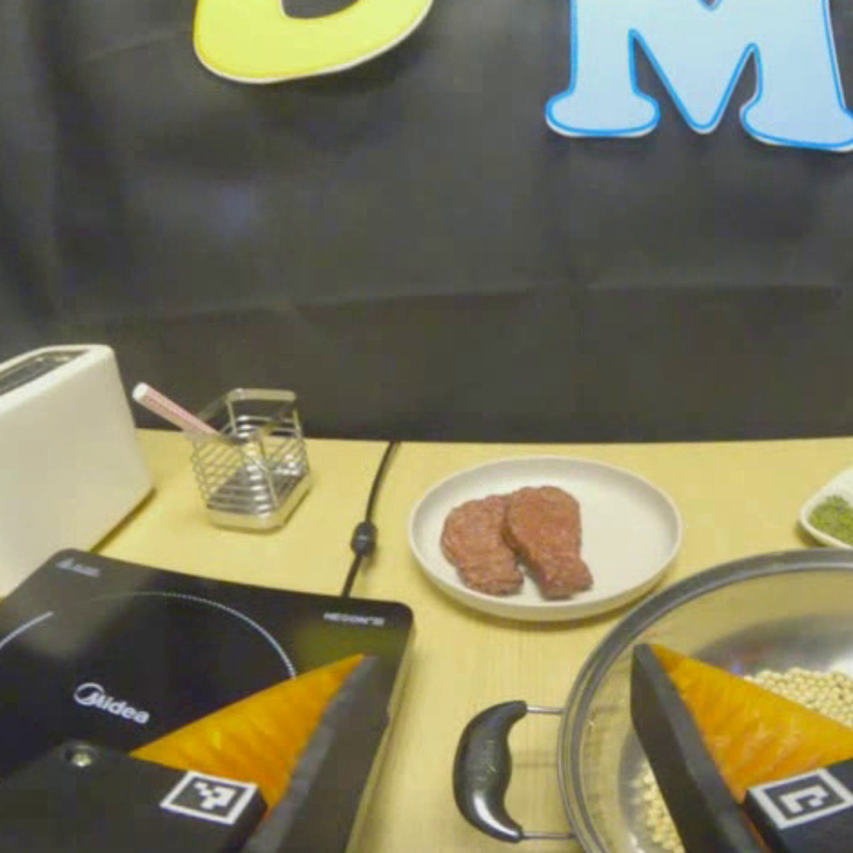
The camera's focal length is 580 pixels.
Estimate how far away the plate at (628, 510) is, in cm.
47.2
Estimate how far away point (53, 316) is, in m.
0.617
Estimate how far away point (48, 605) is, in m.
0.265
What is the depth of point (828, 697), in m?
0.257
